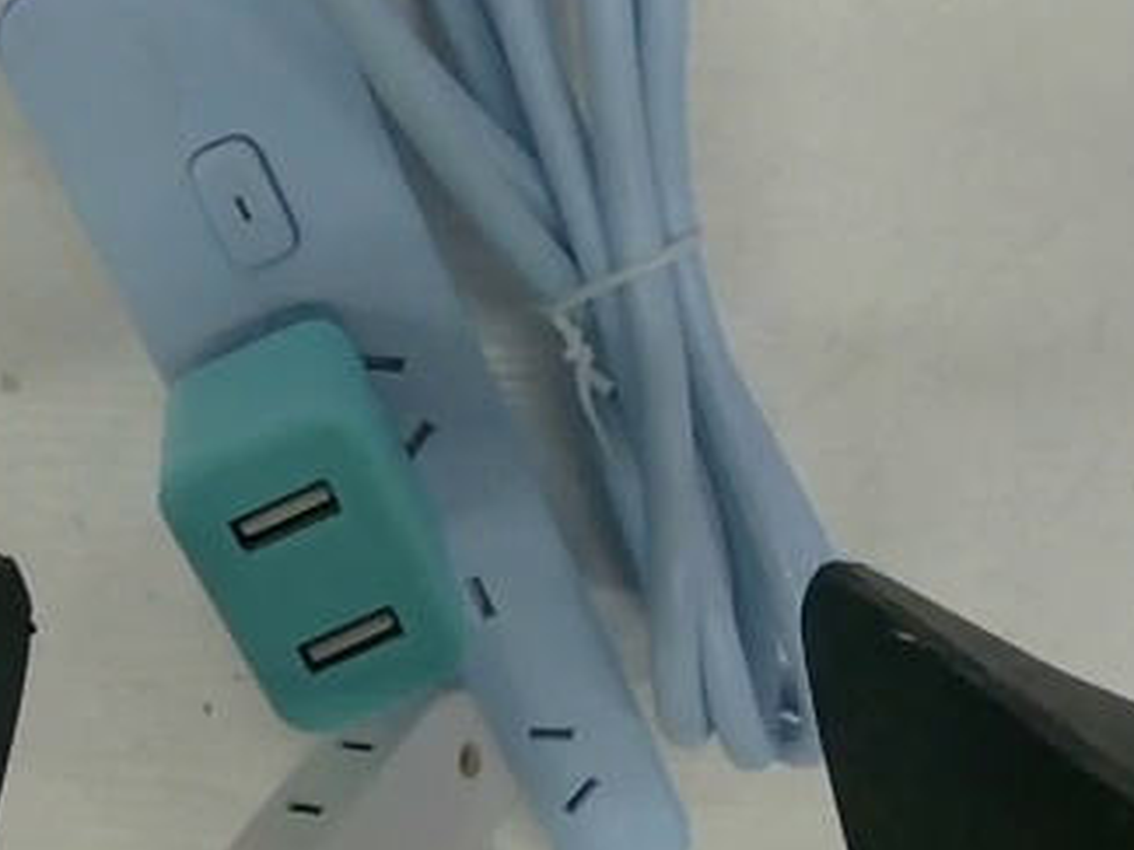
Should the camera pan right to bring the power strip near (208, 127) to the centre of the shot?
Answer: no
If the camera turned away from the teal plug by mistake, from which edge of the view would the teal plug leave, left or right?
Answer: left
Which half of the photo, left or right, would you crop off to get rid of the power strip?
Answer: left
